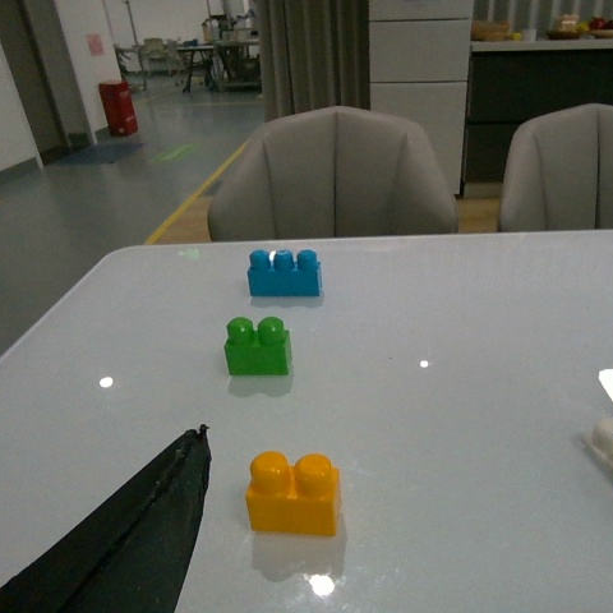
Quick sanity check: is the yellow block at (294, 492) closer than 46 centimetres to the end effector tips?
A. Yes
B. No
A
